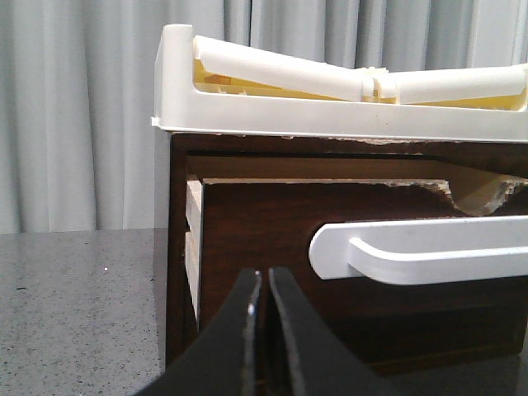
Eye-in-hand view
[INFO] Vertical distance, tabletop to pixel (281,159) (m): 0.19
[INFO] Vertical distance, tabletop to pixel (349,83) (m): 0.25
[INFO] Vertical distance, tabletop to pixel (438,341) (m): 0.03
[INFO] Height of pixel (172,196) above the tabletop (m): 0.17
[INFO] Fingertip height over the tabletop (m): 0.18
